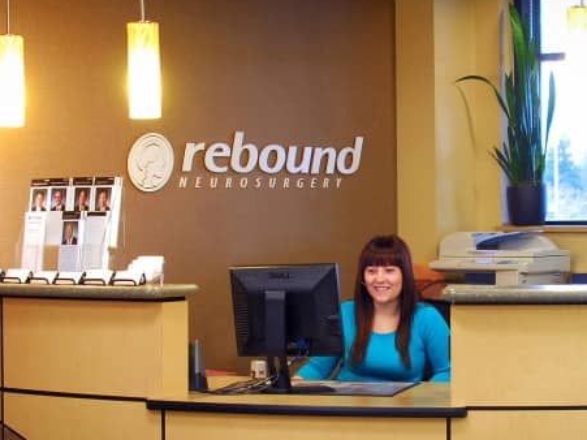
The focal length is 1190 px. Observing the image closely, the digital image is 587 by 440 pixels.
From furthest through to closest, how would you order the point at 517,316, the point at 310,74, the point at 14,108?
the point at 310,74 > the point at 14,108 > the point at 517,316

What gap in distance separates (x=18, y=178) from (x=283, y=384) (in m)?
1.59

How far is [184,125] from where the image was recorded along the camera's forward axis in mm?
5515

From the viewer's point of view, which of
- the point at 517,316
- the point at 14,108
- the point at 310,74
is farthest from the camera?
the point at 310,74

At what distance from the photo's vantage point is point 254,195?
5.70 meters

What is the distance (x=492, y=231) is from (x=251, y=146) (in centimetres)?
141

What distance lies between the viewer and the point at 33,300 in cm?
429

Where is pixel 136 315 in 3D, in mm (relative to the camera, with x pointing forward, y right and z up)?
(4006, -525, -319)

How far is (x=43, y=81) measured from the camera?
5093 millimetres

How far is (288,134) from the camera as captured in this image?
577 centimetres

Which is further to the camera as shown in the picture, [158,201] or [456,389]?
[158,201]

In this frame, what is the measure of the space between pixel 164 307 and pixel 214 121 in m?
1.79

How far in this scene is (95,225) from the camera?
4400 millimetres

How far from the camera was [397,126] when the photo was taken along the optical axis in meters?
6.00

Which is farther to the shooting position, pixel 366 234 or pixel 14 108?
pixel 366 234

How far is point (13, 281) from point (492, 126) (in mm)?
2794

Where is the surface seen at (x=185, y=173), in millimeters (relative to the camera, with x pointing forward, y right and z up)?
(5501, -494, 212)

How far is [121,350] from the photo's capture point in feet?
13.2

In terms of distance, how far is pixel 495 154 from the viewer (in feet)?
20.1

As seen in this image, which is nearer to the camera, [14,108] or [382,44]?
[14,108]

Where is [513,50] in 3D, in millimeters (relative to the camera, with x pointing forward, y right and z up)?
(6142, 1141, 881)

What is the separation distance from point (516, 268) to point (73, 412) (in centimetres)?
220

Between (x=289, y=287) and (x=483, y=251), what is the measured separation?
165 cm
